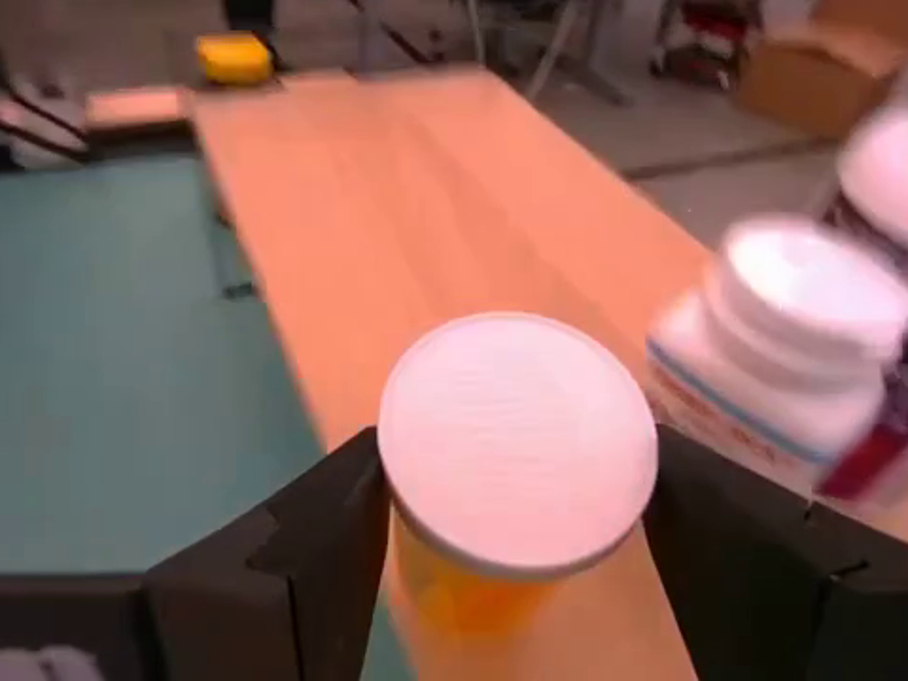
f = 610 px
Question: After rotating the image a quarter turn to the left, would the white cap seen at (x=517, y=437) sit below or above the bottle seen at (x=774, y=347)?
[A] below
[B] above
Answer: [A]

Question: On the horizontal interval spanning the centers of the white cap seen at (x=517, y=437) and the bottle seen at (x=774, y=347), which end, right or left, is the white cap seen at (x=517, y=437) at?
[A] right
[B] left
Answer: [B]

